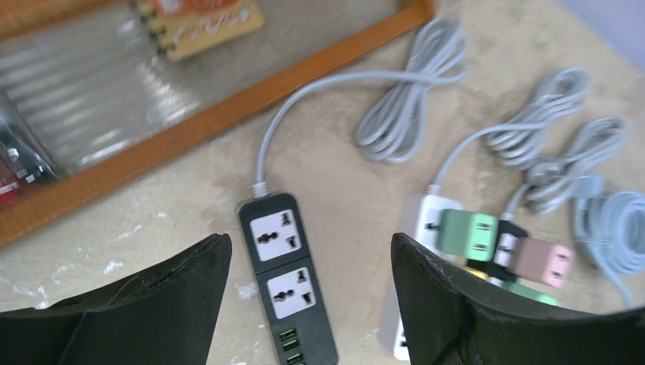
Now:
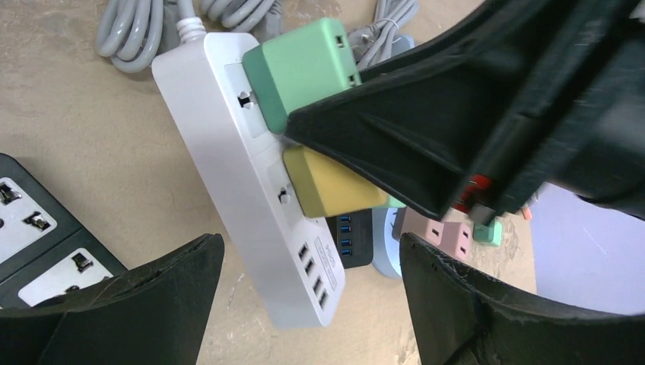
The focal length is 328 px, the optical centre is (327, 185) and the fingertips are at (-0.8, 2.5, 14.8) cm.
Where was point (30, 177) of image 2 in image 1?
[297, 211]
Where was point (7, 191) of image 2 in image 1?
[286, 217]
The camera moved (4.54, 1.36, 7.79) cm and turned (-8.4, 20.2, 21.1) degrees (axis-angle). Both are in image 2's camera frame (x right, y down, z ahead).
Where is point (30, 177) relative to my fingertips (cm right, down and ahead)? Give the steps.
Match in image 1: (297, 211)
Lens distortion: small
Without the rotation = (297, 211) rotated by (8.4, -20.2, -21.1) degrees = (178, 196)
Parallax in x = 178 - 30 = 148 px
Pixels from centre = 178 - 327 = -149 px
Depth = (focal length · move right - pixels from centre · move ahead) / parallax = (328 · 4.54 - (-149) · 7.79) / 148 = (1489.12 - (-1160.71)) / 148 = 2649.83 / 148 = 17.9 cm
Right of the camera ≈ -16.4 cm
Down from the camera ≈ -0.4 cm
From the fingertips = (right, down, depth) - fingertips = (-16.4, -0.4, 17.9) - (-0.8, 2.5, 14.8) = (-15.6, -2.9, 3.1) cm
Is that point where the fingertips would close? no
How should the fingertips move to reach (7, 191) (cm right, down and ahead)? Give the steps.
Match in image 1: (286, 217)
Lens distortion: small
Without the rotation = (286, 217) rotated by (8.4, -20.2, -21.1) degrees = (168, 207)
Parallax in x = 168 - 7 = 161 px
Pixels from centre = 168 - 327 = -159 px
Depth = (focal length · move right - pixels from centre · move ahead) / parallax = (328 · 4.54 - (-159) · 7.79) / 161 = (1489.12 - (-1238.61)) / 161 = 2727.73 / 161 = 16.9 cm
Right of the camera ≈ -16.7 cm
Down from the camera ≈ 0.3 cm
From the fingertips = (right, down, depth) - fingertips = (-16.7, 0.3, 16.9) - (-0.8, 2.5, 14.8) = (-15.9, -2.2, 2.1) cm
Is that point where the fingertips would close? no
